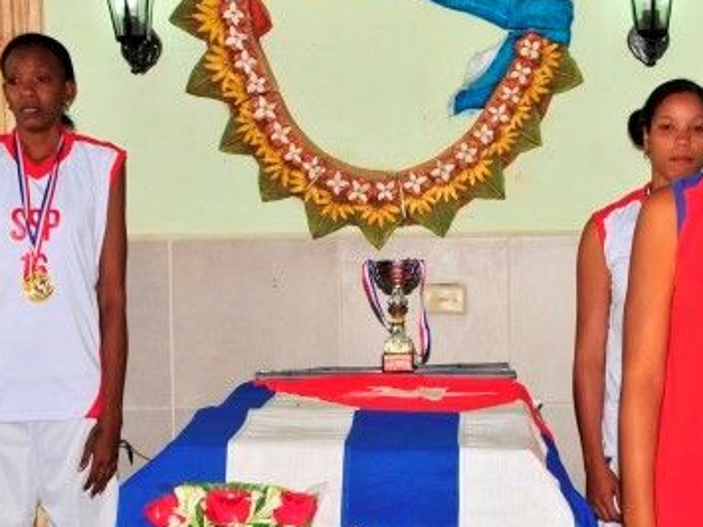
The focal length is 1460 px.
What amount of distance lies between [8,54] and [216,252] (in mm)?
974

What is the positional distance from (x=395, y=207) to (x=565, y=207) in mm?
507

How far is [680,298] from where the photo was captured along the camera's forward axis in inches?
93.3

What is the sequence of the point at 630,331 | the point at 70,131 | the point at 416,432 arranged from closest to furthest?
the point at 630,331
the point at 416,432
the point at 70,131

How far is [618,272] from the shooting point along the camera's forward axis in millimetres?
3294

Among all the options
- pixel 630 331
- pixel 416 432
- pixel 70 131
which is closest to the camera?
pixel 630 331

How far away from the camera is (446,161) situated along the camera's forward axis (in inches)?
170

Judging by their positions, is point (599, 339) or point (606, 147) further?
point (606, 147)

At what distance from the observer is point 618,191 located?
433 cm

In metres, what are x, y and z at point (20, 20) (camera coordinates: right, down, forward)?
(-0.97, -0.71, 4.37)

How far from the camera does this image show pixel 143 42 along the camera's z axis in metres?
4.38

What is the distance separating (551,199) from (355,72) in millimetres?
697

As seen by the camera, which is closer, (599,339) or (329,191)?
(599,339)

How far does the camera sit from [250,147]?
14.4ft

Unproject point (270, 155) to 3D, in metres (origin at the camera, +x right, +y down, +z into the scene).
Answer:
(-0.24, -0.32, 4.36)

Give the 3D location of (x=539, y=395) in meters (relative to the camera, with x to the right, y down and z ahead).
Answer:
(0.56, 0.39, 4.32)

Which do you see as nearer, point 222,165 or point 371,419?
point 371,419

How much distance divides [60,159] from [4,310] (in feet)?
1.30

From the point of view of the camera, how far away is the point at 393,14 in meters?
4.38

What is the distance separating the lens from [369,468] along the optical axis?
2772 mm

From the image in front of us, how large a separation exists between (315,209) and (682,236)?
210 centimetres

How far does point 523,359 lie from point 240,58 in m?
1.22

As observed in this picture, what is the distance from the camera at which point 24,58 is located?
3582 millimetres
